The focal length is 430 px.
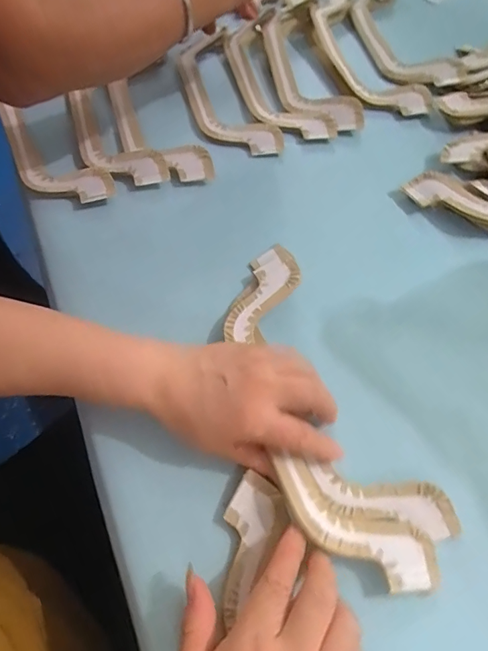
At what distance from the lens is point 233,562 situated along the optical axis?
286 mm

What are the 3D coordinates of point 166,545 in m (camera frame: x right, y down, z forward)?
(-0.053, 0.150, 0.294)

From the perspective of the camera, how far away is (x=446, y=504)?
29.9cm

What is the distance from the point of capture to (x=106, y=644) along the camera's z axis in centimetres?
38.7

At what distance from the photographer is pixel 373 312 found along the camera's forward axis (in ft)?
1.270

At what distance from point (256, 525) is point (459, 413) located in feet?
0.614

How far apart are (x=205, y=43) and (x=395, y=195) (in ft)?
1.110

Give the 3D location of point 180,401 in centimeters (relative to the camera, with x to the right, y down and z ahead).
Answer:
(-4.4, 5.3, 29.9)

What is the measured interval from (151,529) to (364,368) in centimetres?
20.9

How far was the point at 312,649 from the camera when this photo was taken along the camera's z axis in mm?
226

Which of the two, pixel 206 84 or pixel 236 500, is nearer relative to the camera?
pixel 236 500

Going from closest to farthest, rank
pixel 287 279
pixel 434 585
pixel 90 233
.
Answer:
1. pixel 434 585
2. pixel 287 279
3. pixel 90 233

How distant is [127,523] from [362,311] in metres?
0.256

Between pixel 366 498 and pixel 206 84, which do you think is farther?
pixel 206 84

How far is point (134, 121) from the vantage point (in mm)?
527

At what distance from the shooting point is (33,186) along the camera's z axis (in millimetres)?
447

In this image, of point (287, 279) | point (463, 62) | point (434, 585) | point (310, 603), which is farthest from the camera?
point (463, 62)

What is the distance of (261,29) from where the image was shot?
0.579 m

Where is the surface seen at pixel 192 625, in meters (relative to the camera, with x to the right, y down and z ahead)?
(-0.030, 0.172, 0.247)

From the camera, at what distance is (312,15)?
58.5 cm

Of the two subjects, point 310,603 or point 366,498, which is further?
point 366,498

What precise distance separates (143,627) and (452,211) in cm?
44.4
